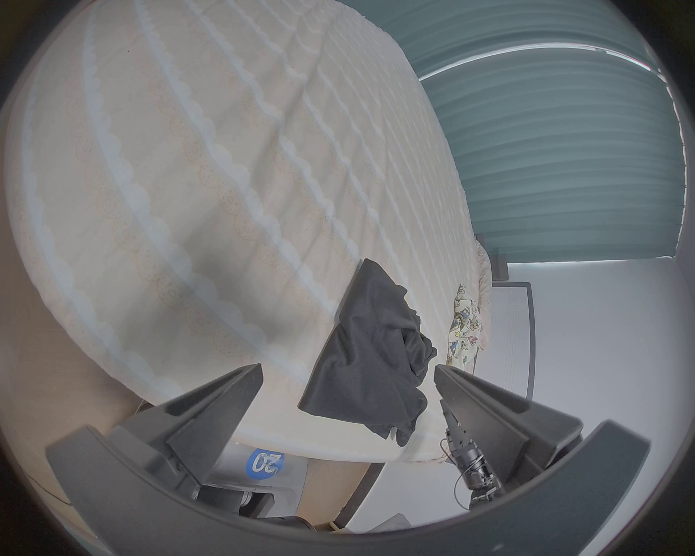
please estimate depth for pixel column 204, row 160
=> The camera is separated from pixel column 204, row 160 by 4.3 inches.
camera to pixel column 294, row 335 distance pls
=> Along the camera's viewing axis, pixel column 294, row 335 is 6.7 inches out.
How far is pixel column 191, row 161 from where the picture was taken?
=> Judging by eye, pixel column 191, row 161 is 4.1 inches from the camera.
